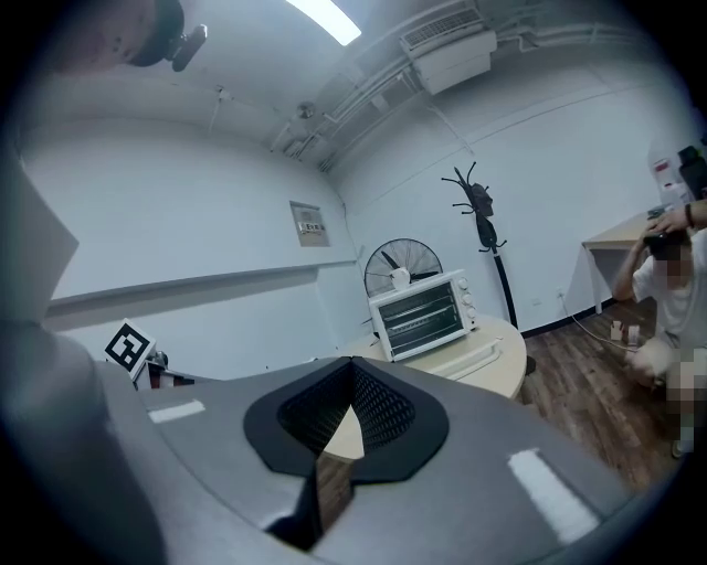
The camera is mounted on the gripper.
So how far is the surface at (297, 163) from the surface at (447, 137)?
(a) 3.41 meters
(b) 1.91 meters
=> b
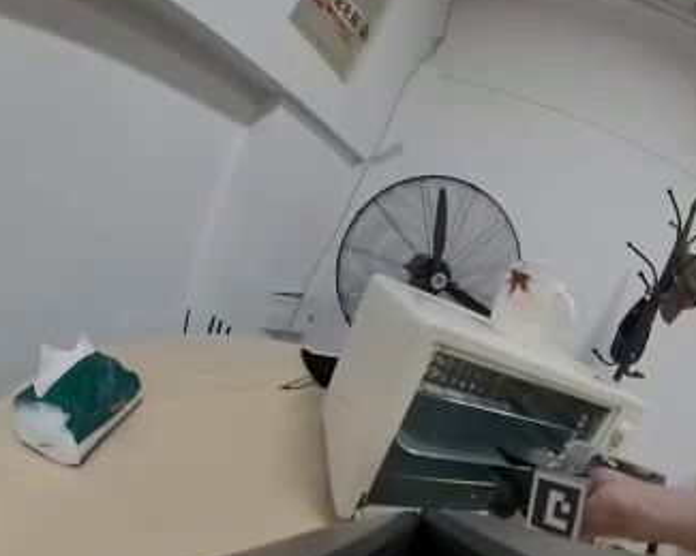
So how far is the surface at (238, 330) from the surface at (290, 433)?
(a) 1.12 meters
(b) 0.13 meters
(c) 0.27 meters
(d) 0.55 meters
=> a
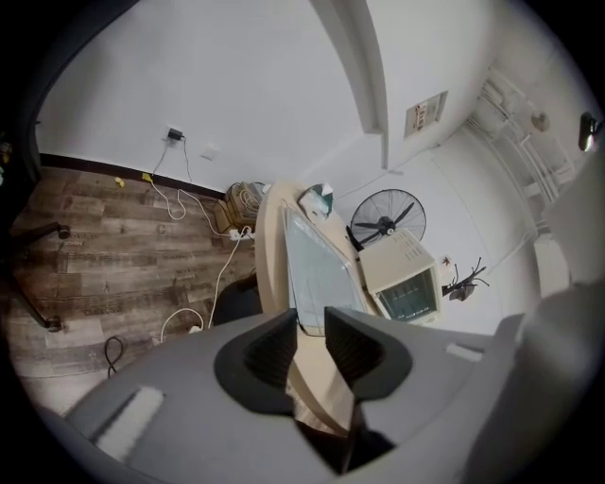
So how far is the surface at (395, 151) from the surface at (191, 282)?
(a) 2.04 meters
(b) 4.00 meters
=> a
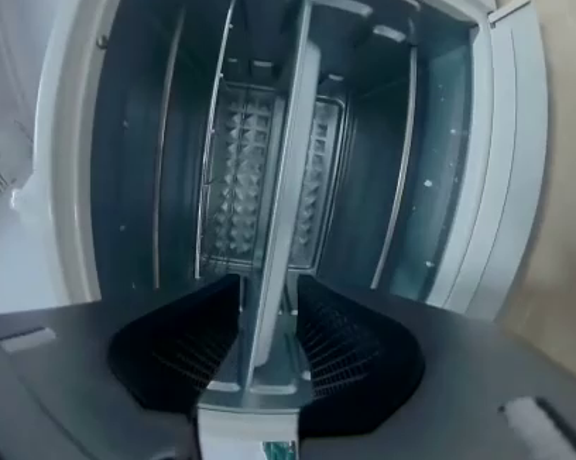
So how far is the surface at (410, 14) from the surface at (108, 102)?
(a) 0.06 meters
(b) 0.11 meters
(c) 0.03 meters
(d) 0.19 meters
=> d
